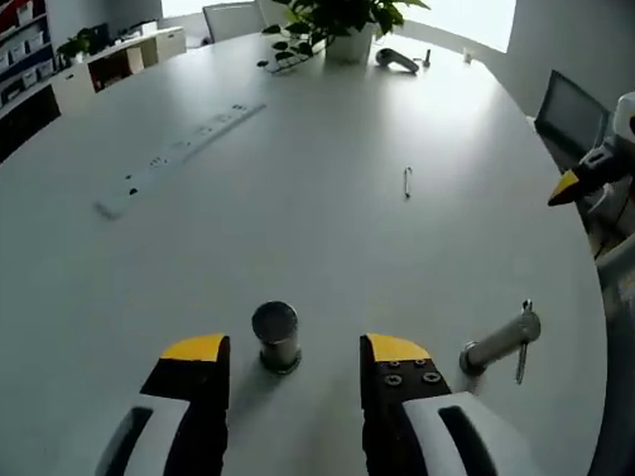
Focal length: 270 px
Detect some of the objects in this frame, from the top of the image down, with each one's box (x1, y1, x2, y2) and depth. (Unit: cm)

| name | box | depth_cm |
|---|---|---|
| office chair | [203, 1, 265, 43] | 116.1 |
| white cabinet | [155, 29, 187, 62] | 221.1 |
| white power strip | [95, 104, 266, 220] | 24.8 |
| metal cylinder | [252, 302, 302, 374] | 10.6 |

